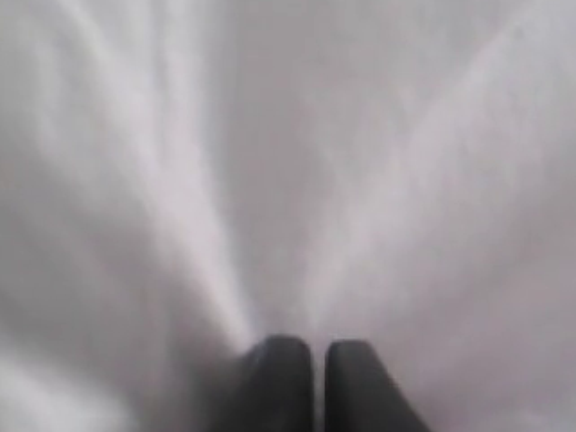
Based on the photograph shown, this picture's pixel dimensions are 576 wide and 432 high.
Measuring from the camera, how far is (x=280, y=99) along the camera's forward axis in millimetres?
130

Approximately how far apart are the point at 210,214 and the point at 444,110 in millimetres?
39

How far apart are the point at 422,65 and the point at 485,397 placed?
0.170 ft

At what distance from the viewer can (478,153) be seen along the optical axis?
13.5 centimetres

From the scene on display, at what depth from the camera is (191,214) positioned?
126 millimetres

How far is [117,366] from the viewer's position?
12.5cm

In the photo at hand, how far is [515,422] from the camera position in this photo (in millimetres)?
135

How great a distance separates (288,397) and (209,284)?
0.077 feet

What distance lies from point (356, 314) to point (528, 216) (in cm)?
3.2

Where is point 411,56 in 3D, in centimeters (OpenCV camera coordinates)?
(1.9, -2.4, 13.3)

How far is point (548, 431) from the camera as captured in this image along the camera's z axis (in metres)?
0.134

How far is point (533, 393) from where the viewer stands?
135mm

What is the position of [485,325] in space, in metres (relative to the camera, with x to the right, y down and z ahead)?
(0.031, 0.017, 0.136)

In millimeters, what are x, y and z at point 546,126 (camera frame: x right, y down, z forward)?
(40, -14, 137)

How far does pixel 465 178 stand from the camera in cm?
13.5

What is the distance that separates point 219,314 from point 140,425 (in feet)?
0.063

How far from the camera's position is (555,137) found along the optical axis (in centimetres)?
13.7
